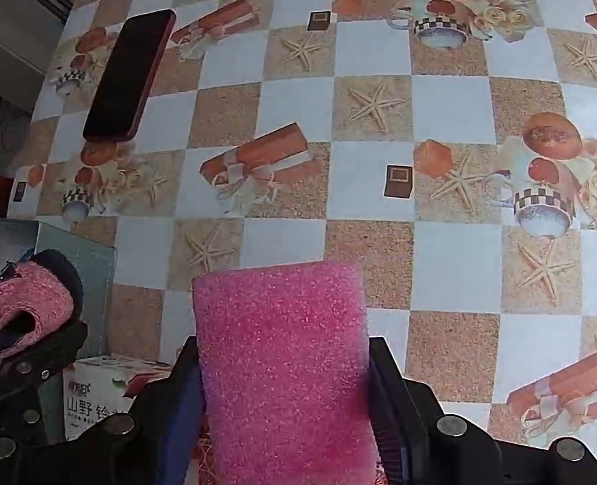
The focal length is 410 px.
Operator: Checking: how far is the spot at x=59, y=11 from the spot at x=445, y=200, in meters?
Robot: 0.939
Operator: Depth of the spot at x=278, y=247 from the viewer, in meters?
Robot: 0.310
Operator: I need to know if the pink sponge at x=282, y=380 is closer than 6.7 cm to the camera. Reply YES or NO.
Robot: NO
